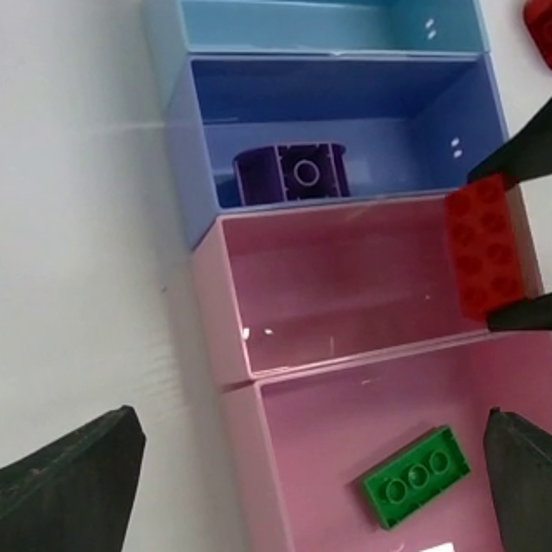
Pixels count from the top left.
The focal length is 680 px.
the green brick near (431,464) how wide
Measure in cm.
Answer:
3.4
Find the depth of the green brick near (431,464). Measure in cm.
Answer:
39.3
